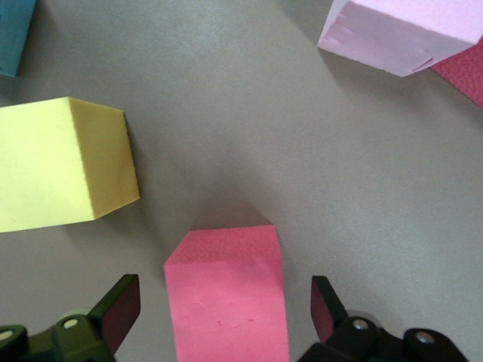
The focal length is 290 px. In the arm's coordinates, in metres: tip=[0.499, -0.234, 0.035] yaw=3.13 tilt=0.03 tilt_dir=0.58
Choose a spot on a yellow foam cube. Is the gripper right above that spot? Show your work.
Yellow foam cube: at (68, 173)
Where the gripper would land: (225, 294)
Offset right in the image ≈ -0.072 m
Offset up in the image ≈ 0.071 m
Image right, in the arm's axes = (cos(yaw), sin(yaw)) = (cos(3.13), sin(3.13)) = (-1.000, 0.012)
Image up, in the arm's axes = (-sin(yaw), cos(yaw)) = (-0.012, -1.000)
Move = offset right × image right + offset up × image up = -0.072 × (-1.000, 0.012) + 0.071 × (-0.012, -1.000) = (0.071, -0.072) m
Goal = tip + move = (0.499, -0.234) + (0.071, -0.072) = (0.570, -0.306) m
Length of the move = √(0.071² + (-0.072)²) = 0.101 m
Lined up (within 0.02 m)? 0.101 ≥ 0.02, so no
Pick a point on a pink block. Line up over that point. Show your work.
Pink block: at (223, 271)
Where the gripper would land: (225, 294)
Offset right in the image ≈ 0.002 m
Offset up in the image ≈ 0.021 m
Image right, in the arm's axes = (cos(yaw), sin(yaw)) = (cos(3.13), sin(3.13)) = (-1.000, 0.012)
Image up, in the arm's axes = (-sin(yaw), cos(yaw)) = (-0.012, -1.000)
Move = offset right × image right + offset up × image up = 0.002 × (-1.000, 0.012) + 0.021 × (-0.012, -1.000) = (-0.002, -0.021) m
Goal = tip + move = (0.499, -0.234) + (-0.002, -0.021) = (0.497, -0.255) m
Length of the move = √((-0.002)² + (-0.021)²) = 0.021 m
Already lined up (within 0.02 m)? 0.021 ≥ 0.02, so no
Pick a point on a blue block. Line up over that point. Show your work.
Blue block: at (17, 18)
Where the gripper would land: (225, 294)
Offset right in the image ≈ -0.129 m
Offset up in the image ≈ 0.167 m
Image right, in the arm's axes = (cos(yaw), sin(yaw)) = (cos(3.13), sin(3.13)) = (-1.000, 0.012)
Image up, in the arm's axes = (-sin(yaw), cos(yaw)) = (-0.012, -1.000)
Move = offset right × image right + offset up × image up = -0.129 × (-1.000, 0.012) + 0.167 × (-0.012, -1.000) = (0.127, -0.169) m
Goal = tip + move = (0.499, -0.234) + (0.127, -0.169) = (0.626, -0.403) m
Length of the move = √(0.127² + (-0.169)²) = 0.211 m
Already lined up (within 0.02 m)? 0.211 ≥ 0.02, so no
